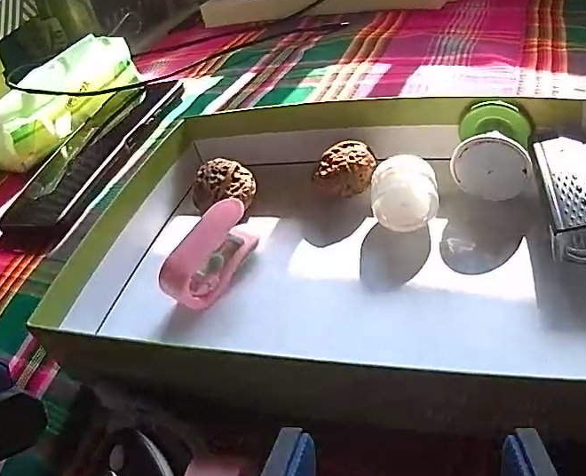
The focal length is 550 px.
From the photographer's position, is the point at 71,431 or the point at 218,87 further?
the point at 218,87

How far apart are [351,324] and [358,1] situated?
0.362m

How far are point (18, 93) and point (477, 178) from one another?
37.5 centimetres

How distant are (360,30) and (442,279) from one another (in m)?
0.289

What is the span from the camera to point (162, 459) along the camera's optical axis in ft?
0.501

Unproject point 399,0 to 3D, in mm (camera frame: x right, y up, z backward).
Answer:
(84, 210, -442)

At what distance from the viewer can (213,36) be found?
0.521 metres

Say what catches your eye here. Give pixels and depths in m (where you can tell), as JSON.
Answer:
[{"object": "green-and-white reel", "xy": [492, 155], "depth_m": 0.209}, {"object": "green tissue pack", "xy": [61, 98], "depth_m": 0.412}, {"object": "clear cap", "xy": [403, 195]}, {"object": "small silver grater", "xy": [581, 204], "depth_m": 0.178}, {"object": "phone", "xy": [92, 169], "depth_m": 0.343}, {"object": "pink clip", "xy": [212, 262], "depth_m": 0.227}]

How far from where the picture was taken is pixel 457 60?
34.2 cm

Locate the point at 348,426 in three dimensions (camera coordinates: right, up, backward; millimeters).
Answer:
(17, -60, -166)

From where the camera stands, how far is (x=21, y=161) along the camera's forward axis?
394 mm

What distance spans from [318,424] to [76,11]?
1.822ft

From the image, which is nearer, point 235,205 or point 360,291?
point 360,291

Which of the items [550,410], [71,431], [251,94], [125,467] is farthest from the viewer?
[251,94]

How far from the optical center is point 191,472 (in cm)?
15.0

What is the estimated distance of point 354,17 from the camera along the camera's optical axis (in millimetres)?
455

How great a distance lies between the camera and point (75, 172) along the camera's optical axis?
0.349 m

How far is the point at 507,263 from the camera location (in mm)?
197
